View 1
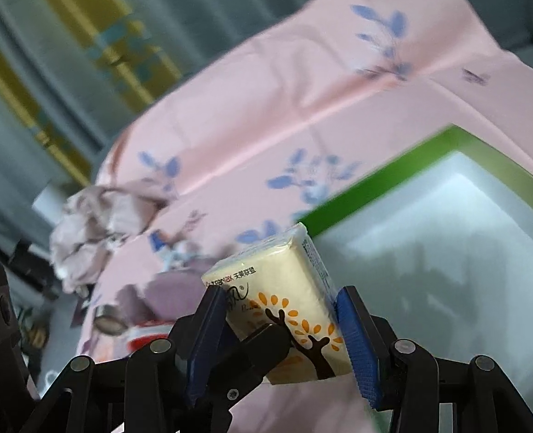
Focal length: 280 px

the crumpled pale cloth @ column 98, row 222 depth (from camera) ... 63.1cm
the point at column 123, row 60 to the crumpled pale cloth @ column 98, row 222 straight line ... 61.1cm
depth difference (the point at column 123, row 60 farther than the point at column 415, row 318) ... 61.2cm
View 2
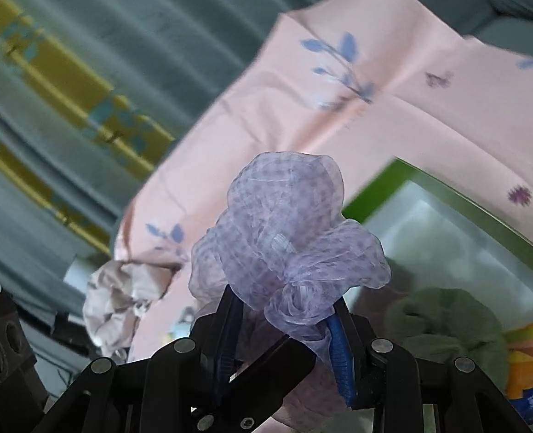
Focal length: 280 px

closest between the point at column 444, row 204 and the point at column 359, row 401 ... the point at column 359, row 401
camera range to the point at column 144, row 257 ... 73.6cm
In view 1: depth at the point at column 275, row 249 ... 10.9cm
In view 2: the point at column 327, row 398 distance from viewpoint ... 10.0cm
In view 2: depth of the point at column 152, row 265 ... 69.0cm
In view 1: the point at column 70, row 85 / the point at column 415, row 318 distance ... 123.0cm
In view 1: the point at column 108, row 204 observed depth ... 62.5cm
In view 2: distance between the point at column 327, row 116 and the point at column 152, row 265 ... 55.0cm
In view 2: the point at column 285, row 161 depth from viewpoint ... 10.0cm
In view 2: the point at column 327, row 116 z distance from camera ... 52.5cm
